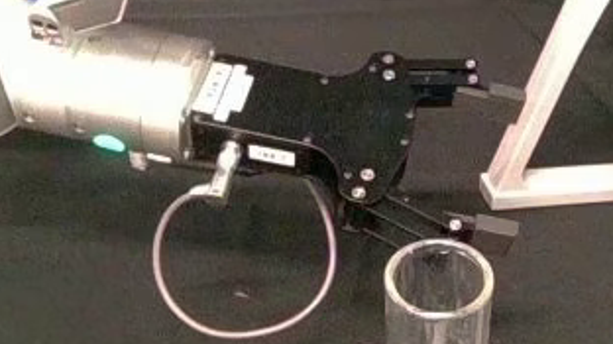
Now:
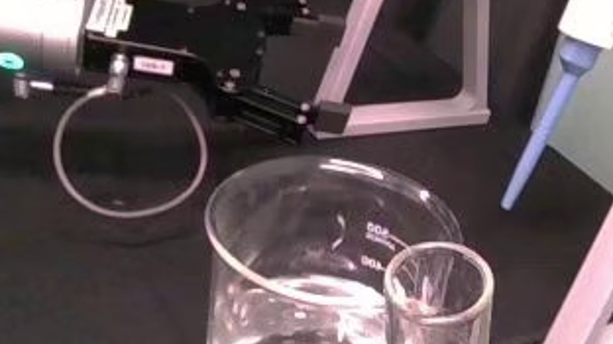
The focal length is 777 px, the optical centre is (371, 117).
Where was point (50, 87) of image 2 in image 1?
[167, 160]
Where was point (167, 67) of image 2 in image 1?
[289, 158]
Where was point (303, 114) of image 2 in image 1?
[453, 234]
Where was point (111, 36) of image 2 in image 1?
[221, 120]
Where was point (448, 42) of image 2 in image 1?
out of view
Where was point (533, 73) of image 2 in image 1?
out of view
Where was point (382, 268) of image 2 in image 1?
out of view
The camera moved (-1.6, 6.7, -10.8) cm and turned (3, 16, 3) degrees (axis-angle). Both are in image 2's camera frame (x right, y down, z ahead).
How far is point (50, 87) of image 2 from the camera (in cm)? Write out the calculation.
Match in image 1: (167, 160)
Lens distortion: small
Without the rotation = (167, 160) rotated by (-3, -16, -3) degrees = (-88, 227)
Parallax in y = 227 - 87 = 140 px
Pixels from centre = 227 - 117 = 110 px
Depth = (focal length × move down - pixels from centre × move ahead) / parallax = (777 × 6.7 - 110 × (-10.8)) / 140 = (5205.9 - (-1188)) / 140 = 6393.9 / 140 = 45.7 cm
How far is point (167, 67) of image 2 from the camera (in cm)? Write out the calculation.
Match in image 1: (289, 158)
Lens distortion: small
Without the rotation = (289, 158) rotated by (-3, -16, -3) degrees = (59, 214)
Parallax in y = 214 - 67 = 147 px
Pixels from centre = 214 - 117 = 97 px
Depth = (focal length × move down - pixels from centre × move ahead) / parallax = (777 × 6.7 - 97 × (-10.8)) / 147 = (5205.9 - (-1047.6)) / 147 = 6253.5 / 147 = 42.5 cm
